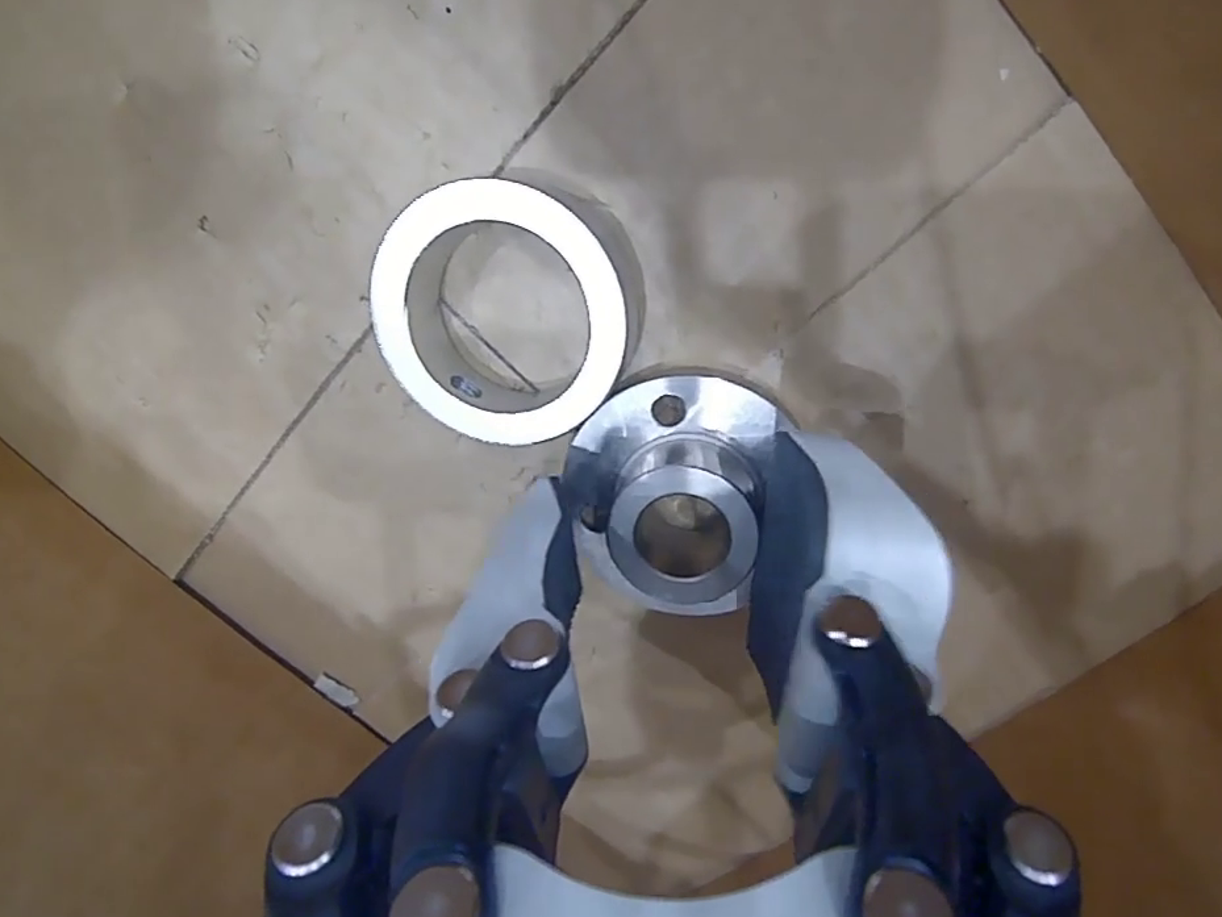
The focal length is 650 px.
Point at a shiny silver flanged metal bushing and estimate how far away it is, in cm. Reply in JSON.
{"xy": [666, 474], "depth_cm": 11.3}
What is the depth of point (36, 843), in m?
0.117
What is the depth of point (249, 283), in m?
0.138
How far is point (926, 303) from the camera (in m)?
0.132
